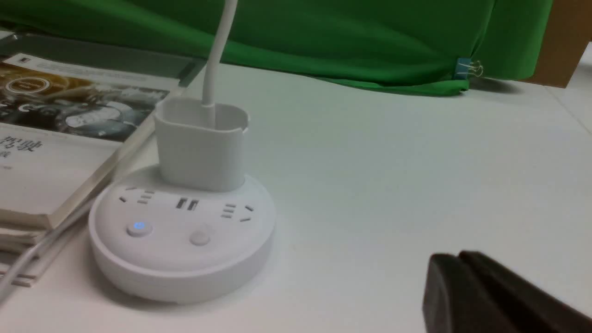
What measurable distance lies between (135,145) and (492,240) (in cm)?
34.7

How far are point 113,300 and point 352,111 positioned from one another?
411mm

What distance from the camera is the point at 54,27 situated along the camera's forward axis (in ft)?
2.14

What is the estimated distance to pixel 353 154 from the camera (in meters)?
0.50

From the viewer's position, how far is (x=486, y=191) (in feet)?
1.53

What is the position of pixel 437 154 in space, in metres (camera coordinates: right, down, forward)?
(0.166, -0.025, 0.525)

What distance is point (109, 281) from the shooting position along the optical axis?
295mm

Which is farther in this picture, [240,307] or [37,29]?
[37,29]

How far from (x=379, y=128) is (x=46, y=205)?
39.7cm

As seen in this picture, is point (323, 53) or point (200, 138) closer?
point (200, 138)

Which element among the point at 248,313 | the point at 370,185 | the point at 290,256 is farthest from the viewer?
the point at 370,185

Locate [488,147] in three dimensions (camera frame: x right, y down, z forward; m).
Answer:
(0.244, -0.036, 0.560)

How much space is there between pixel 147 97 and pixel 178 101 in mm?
136

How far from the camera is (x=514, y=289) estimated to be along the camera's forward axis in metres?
0.09

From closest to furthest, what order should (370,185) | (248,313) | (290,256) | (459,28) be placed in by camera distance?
(248,313) → (290,256) → (370,185) → (459,28)

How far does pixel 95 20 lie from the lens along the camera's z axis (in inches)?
25.34

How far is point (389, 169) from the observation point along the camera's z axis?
476mm

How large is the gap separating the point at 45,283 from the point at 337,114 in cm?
40.5

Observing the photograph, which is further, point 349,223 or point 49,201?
point 349,223

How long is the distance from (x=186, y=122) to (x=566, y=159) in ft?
1.63

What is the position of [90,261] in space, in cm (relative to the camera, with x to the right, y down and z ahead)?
(-15.6, 6.4, 30.7)

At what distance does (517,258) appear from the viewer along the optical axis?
14.86 inches

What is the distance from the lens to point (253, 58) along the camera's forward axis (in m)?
0.68
